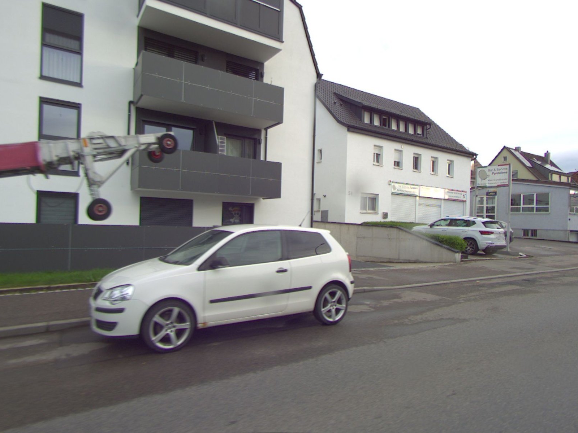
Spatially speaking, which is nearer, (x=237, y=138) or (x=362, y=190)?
(x=237, y=138)

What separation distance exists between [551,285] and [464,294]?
277 cm

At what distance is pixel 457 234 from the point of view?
14286 mm

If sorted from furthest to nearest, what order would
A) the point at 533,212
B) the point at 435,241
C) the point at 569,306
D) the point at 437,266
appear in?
the point at 533,212 > the point at 435,241 > the point at 437,266 > the point at 569,306

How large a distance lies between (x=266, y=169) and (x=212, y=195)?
7.70 ft

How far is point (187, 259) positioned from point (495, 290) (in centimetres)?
709

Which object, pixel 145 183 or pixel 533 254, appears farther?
pixel 533 254

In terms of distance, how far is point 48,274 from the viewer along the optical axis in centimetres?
768

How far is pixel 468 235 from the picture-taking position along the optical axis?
52.4 ft

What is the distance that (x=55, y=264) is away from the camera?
26.2 feet

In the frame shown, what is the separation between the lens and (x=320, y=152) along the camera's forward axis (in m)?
25.7

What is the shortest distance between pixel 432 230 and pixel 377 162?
9.55 m

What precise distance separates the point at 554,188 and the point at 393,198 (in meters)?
14.9

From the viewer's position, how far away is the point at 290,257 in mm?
5162

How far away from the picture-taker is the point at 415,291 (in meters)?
7.94

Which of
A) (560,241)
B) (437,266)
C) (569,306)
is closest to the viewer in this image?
(569,306)

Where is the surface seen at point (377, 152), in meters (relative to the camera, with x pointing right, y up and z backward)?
(6.31, 4.36, -25.63)

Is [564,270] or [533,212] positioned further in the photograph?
[533,212]

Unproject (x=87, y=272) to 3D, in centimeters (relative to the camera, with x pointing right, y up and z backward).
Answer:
(-449, -119, -777)

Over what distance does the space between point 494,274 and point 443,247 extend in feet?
9.83

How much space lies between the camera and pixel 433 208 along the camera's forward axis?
29158mm

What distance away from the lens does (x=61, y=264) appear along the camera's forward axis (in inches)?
316

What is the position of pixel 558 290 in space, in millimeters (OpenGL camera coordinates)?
(6193, -1640, -8367)
